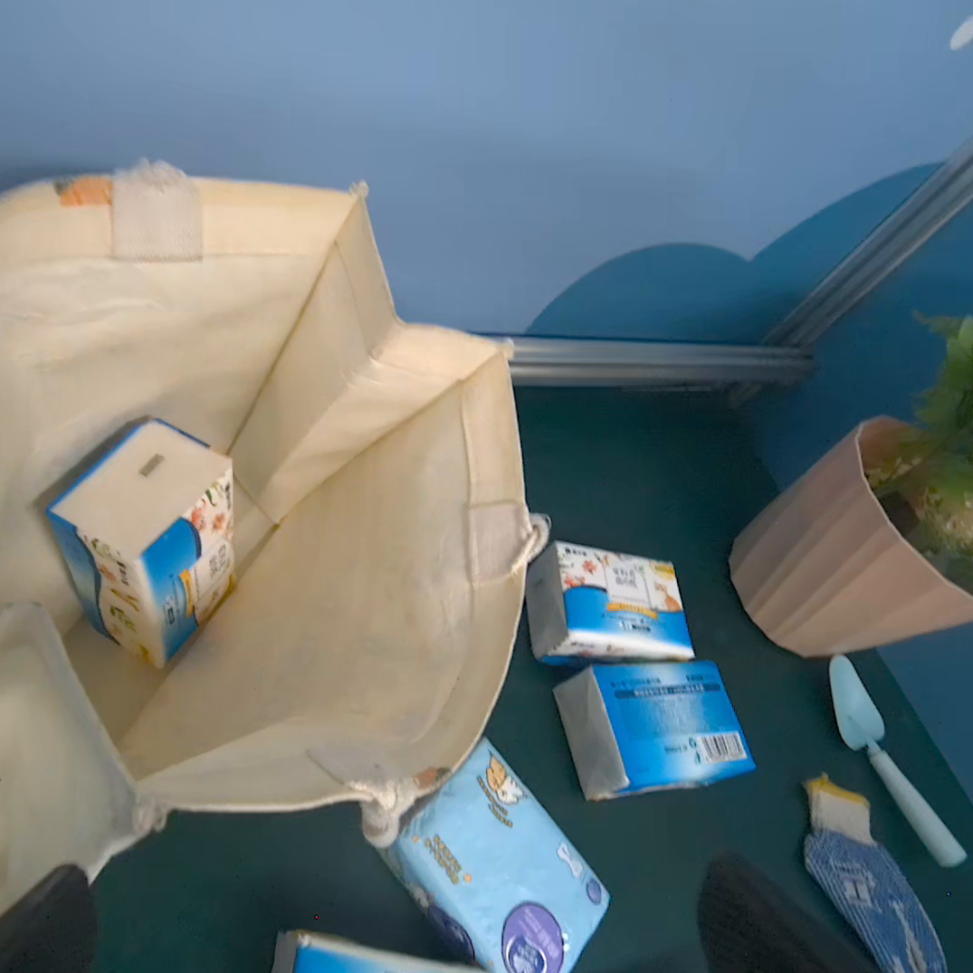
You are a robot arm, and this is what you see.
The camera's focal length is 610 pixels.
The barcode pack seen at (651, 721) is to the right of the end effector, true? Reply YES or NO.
YES

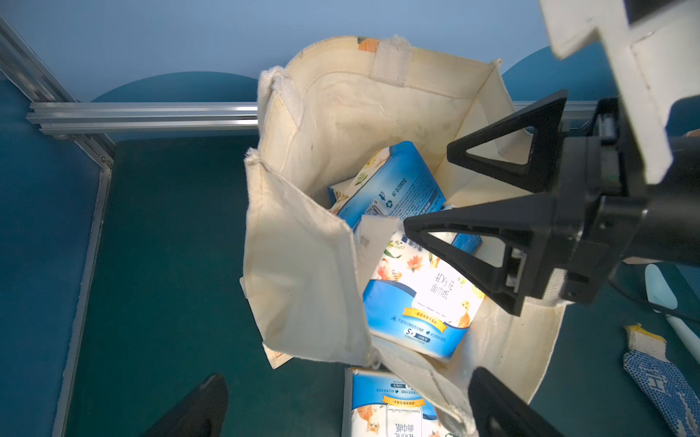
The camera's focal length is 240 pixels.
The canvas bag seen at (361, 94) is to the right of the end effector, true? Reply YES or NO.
YES

